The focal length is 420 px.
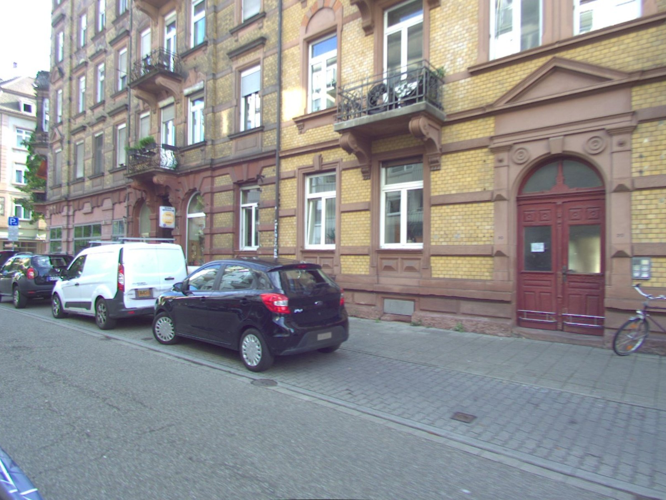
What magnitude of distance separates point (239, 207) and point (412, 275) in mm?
6789

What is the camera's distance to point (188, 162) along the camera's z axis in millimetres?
14886

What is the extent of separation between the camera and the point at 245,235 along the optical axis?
1400cm

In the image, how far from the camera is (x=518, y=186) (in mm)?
8134

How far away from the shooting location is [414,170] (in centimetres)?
1164

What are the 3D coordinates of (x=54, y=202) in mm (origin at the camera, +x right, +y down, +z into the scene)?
(-15987, -2667, 23475)

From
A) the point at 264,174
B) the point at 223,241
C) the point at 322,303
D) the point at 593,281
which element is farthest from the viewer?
the point at 223,241

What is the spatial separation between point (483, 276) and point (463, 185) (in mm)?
1854

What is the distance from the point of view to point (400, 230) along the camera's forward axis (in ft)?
35.1

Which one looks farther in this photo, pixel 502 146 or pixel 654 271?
pixel 502 146

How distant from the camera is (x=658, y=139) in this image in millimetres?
6691

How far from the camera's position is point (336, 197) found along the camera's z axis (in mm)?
10778

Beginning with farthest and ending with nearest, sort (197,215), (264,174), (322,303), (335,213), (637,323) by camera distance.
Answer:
(197,215), (264,174), (335,213), (637,323), (322,303)

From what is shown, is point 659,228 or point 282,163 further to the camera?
point 282,163

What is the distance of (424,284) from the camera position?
9157 millimetres

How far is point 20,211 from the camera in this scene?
137 ft

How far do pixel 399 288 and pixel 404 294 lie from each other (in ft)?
0.53

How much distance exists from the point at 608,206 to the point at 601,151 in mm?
952

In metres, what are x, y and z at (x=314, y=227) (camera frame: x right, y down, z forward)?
(-0.54, -0.64, 12.10)

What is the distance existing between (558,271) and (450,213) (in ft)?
7.52

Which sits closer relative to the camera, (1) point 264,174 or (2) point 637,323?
(2) point 637,323

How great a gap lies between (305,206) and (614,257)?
287 inches

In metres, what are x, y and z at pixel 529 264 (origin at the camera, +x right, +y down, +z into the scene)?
(3.86, 0.28, 8.22)
